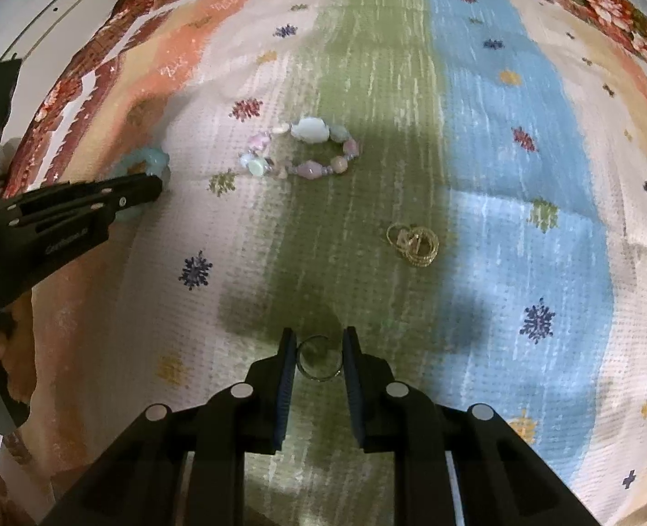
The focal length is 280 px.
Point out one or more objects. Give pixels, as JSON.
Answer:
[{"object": "small silver ring", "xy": [320, 357]}]

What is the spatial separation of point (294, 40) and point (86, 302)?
10.89 inches

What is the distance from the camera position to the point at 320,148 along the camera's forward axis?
156mm

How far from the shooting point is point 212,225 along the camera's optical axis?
0.156 metres

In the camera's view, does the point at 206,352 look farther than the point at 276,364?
Yes

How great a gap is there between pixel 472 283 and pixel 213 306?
0.439 feet

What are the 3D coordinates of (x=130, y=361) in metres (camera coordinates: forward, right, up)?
(0.142, -0.124, -0.063)

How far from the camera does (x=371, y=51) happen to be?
17.1 cm

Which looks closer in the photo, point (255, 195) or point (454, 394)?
point (454, 394)

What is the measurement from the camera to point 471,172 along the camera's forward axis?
0.136 m

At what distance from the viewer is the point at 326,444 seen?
116mm

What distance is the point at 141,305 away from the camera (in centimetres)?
15.1

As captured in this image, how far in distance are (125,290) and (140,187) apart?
6.9 centimetres

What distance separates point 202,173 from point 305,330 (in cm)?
12.1

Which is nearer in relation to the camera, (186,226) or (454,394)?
(454,394)

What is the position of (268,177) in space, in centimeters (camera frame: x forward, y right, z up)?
(15.6, -3.2, 4.9)

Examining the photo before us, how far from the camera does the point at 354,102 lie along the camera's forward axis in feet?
0.526

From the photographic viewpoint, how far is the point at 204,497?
0.126 feet
